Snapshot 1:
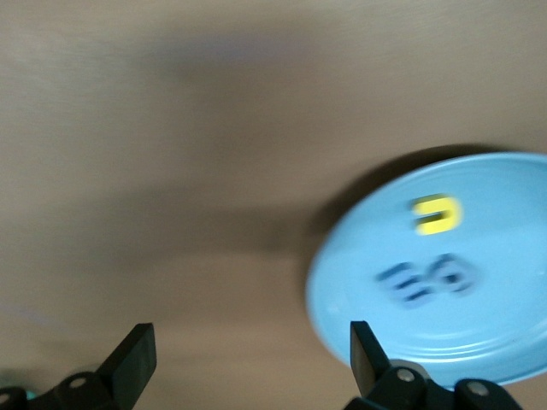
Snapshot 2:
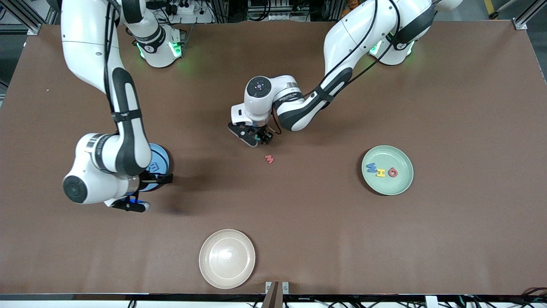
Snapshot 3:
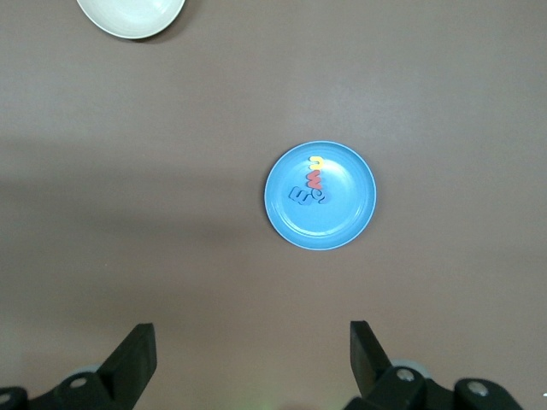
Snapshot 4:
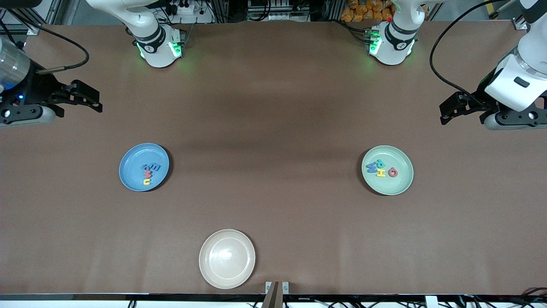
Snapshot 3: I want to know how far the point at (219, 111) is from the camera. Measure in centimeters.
~58.9 cm
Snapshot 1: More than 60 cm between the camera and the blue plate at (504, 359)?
No
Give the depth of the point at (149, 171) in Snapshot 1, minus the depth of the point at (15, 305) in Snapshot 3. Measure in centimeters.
-46.5 cm
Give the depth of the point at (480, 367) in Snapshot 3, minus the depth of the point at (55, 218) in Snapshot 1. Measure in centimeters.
41.9 cm
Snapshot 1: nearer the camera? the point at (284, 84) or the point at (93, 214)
The point at (284, 84)
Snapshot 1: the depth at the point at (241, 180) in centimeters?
~21.6 cm
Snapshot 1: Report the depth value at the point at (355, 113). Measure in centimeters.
~18.8 cm
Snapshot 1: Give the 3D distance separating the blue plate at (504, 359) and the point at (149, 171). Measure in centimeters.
~29.4 cm
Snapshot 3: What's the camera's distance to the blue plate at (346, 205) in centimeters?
~60.7 cm
